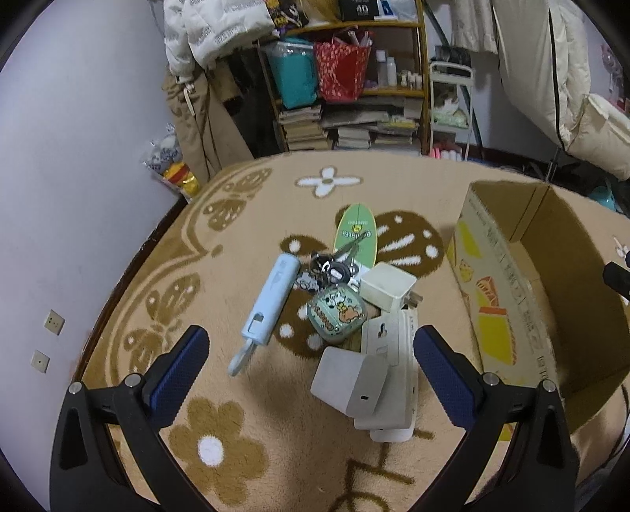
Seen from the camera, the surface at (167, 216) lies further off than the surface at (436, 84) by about 13.3 in.
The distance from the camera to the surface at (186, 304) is 11.9 in.
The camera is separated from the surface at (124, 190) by 33.6 in.
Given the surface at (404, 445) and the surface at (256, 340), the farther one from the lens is the surface at (256, 340).
